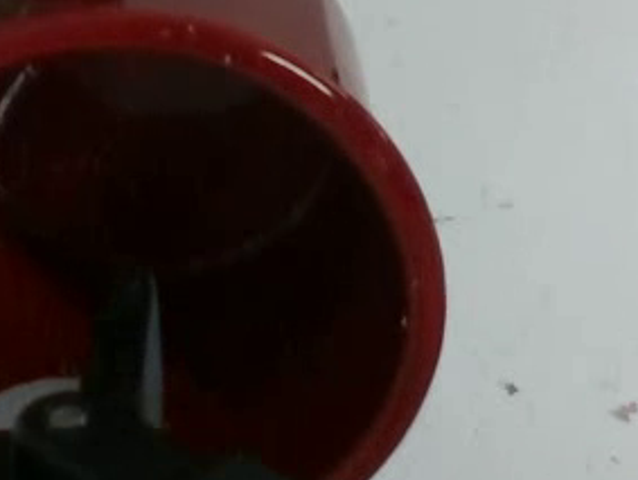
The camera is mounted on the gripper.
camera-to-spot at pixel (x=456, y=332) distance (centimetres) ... 51.2
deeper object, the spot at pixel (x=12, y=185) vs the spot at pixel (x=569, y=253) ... spot at pixel (x=569, y=253)
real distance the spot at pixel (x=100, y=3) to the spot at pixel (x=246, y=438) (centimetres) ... 9.3
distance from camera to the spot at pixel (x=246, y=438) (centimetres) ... 24.8
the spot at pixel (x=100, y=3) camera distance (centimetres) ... 18.9
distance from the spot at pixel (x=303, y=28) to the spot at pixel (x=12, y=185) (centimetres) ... 10.1
